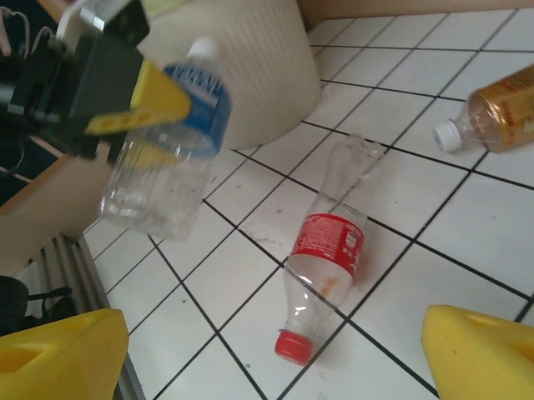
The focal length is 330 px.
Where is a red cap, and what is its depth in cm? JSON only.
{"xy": [294, 347], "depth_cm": 26.0}
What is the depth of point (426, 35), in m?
0.530
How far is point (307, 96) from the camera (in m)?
0.523
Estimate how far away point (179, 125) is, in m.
0.221
